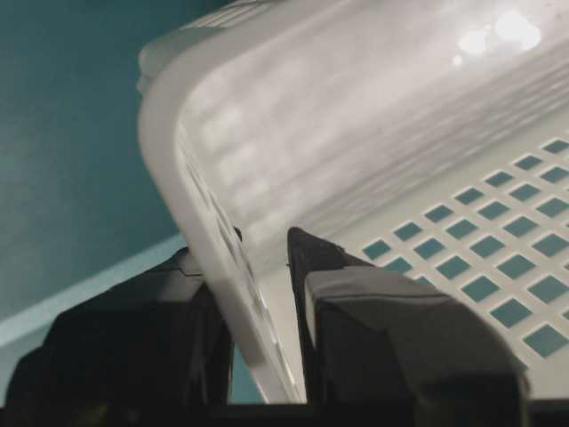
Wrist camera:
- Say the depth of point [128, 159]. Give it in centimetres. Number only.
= 27.4
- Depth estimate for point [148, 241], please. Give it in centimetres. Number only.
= 29.3
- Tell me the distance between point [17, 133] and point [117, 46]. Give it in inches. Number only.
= 2.3
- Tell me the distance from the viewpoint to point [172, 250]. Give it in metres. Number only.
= 0.300
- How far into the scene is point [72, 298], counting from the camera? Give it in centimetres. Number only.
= 29.0
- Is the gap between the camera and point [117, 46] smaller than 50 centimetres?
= yes
